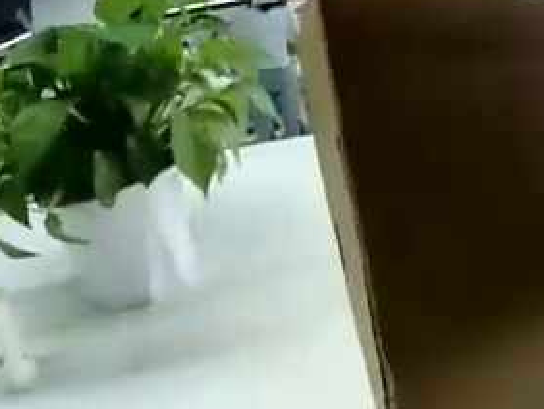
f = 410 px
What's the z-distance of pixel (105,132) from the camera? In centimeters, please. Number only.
32.2
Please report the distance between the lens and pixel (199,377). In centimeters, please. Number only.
30.3
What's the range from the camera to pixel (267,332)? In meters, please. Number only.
0.338
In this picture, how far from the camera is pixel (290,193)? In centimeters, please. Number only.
62.8
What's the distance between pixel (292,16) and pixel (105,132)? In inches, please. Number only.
98.4
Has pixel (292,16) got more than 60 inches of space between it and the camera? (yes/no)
yes
